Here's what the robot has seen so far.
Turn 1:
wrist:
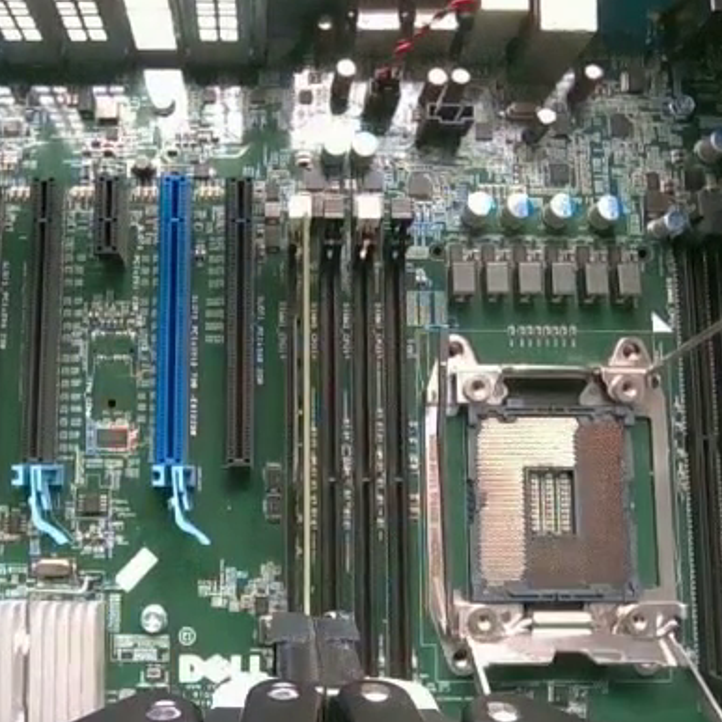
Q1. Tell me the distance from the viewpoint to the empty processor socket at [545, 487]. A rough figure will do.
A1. 23 centimeters

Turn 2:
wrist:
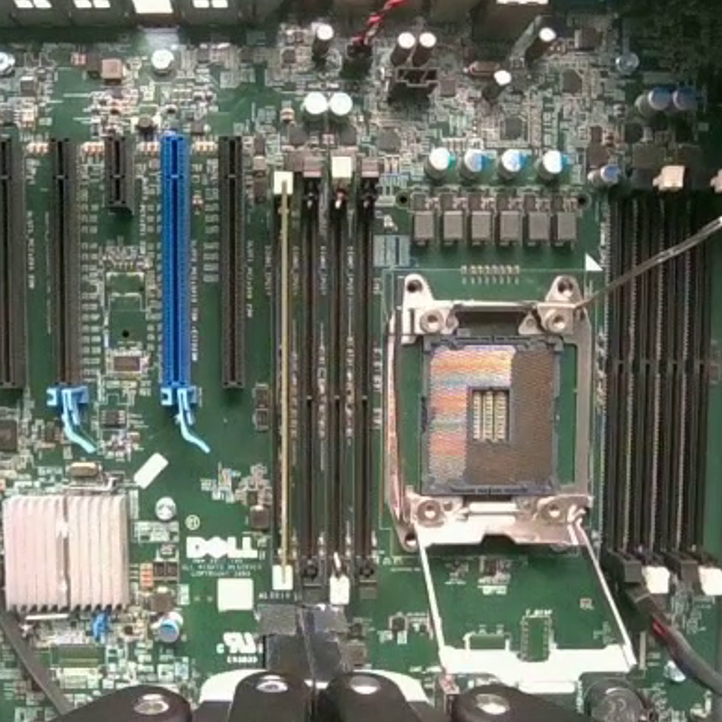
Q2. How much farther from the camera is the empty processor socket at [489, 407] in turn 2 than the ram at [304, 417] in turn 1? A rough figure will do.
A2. 5 centimeters

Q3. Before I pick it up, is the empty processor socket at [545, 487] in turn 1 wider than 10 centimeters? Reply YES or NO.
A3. NO

